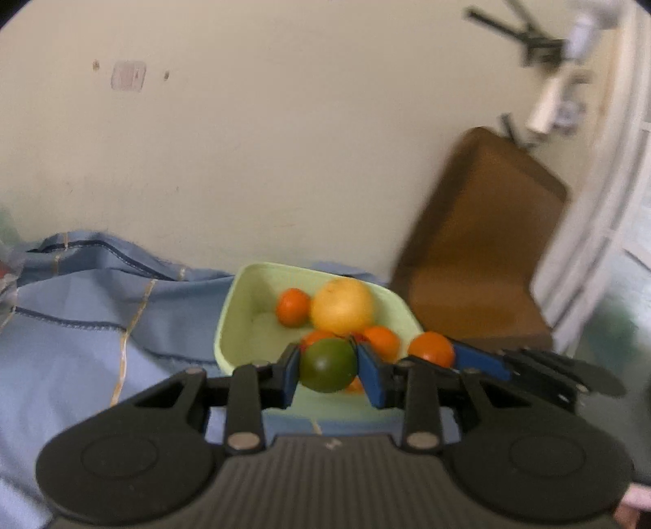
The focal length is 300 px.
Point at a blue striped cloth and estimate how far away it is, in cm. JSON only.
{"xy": [81, 325], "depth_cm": 19.7}
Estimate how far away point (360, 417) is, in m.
0.213
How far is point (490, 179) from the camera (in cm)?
34.5
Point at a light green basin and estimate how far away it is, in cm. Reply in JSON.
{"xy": [236, 301], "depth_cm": 24.9}
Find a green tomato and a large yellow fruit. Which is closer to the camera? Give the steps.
Green tomato: at (327, 365), depth ≈ 14.6 cm
Large yellow fruit: at (343, 305), depth ≈ 27.8 cm
Comparison: 14.6 < 27.8
Answer: green tomato
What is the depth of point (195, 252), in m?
0.310
